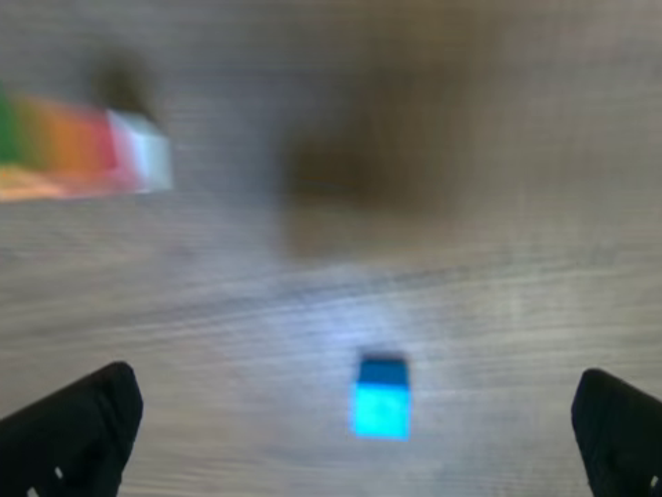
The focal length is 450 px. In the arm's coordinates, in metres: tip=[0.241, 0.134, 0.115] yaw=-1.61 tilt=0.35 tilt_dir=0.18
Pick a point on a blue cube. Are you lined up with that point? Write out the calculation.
Blue cube: at (381, 395)
Where the gripper would land: (377, 275)
Error right in the picture ≈ 0.004 m
Error up in the picture ≈ -0.054 m
Picture right, in the arm's axes = (cos(yaw), sin(yaw)) = (cos(-1.61), sin(-1.61)) = (-0.039, -0.999)
Picture up, in the arm's axes = (-sin(yaw), cos(yaw)) = (0.999, -0.039)
Move = error right * picture right + error up * picture up = 0.004 * (-0.039, -0.999) + (-0.054) * (0.999, -0.039) = (-0.054, -0.002) m
Goal = tip + move = (0.241, 0.134) + (-0.054, -0.002) = (0.187, 0.132) m
Length of the move = sqrt((-0.054)^2 + (-0.002)^2) = 0.054 m
Lined up (within 0.02 m)? 0.054 >= 0.02, so no
